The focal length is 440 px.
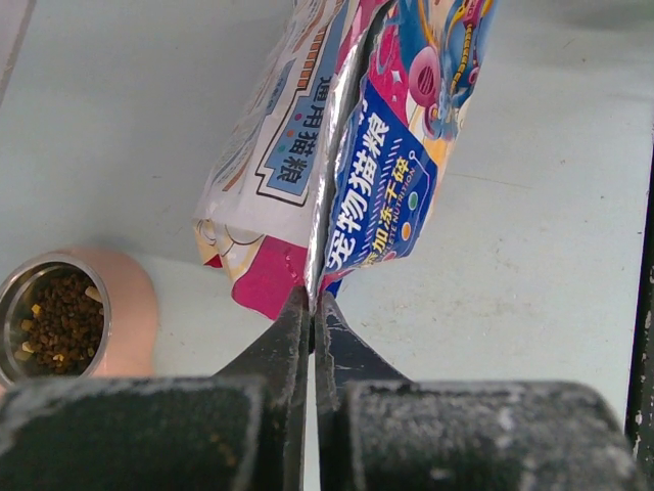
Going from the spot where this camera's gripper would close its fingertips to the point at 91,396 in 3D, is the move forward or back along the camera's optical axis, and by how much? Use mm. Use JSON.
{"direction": "back", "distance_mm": 116}

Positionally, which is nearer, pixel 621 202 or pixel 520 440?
pixel 520 440

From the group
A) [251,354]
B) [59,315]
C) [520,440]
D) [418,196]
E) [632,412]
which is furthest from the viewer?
[59,315]

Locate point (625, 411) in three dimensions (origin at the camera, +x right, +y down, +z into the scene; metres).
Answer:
(0.238, 0.132, 0.350)

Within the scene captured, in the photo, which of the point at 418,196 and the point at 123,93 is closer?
the point at 418,196

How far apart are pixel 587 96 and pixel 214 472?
1.553 feet

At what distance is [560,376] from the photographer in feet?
1.19

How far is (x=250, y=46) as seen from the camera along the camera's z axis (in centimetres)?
47.8

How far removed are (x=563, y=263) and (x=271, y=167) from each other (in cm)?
29.8

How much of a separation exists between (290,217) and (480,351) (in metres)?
0.27

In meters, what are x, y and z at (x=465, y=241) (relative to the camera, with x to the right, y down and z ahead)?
(0.125, -0.003, 0.398)

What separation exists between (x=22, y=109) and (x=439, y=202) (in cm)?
50.2

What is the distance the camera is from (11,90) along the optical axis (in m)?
0.53

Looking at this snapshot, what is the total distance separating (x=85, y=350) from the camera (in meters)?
0.42

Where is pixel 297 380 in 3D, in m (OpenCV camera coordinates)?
(-0.005, 0.024, 0.079)

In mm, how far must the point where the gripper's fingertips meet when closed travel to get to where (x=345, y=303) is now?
260

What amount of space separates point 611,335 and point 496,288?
0.10 meters

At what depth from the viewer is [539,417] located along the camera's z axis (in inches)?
1.27

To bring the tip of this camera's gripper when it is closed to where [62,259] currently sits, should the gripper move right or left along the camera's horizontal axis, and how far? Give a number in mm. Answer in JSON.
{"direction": "left", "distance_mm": 245}

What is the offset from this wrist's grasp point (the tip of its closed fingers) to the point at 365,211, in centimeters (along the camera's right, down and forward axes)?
(2.5, -3.6, 8.3)

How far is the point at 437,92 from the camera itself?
0.861 ft

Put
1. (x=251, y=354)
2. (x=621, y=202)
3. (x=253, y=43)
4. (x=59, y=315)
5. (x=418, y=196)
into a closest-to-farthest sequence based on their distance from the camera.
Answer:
(x=251, y=354), (x=418, y=196), (x=621, y=202), (x=59, y=315), (x=253, y=43)

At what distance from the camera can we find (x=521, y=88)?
416mm

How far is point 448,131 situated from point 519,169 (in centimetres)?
14.3

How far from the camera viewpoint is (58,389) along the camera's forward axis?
33mm

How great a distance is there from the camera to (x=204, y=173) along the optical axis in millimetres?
458

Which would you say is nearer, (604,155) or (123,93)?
(604,155)
